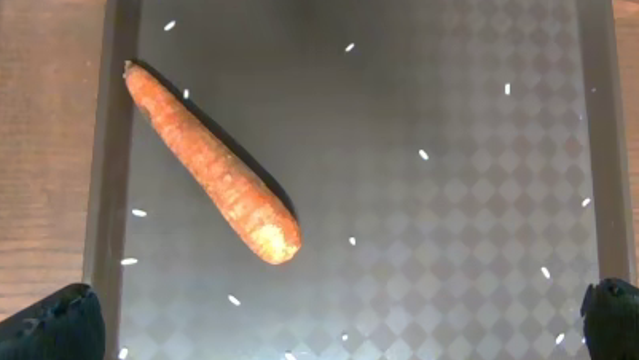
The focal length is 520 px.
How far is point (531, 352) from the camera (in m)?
0.294
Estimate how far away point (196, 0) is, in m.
0.291
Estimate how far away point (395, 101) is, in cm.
30.3
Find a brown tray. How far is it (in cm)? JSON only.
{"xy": [466, 78], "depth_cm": 31.5}
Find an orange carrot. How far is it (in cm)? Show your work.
Pixel: (214, 163)
Opposite edges: (126, 65), (292, 256)
Apparent span = √((292 - 126)² + (256 - 65)²) = 253 px
Physical span ≈ 13.2 cm
Distance from the camera = focal length × physical span / apparent span = 520 × 13.2 / 253 = 27.1 cm
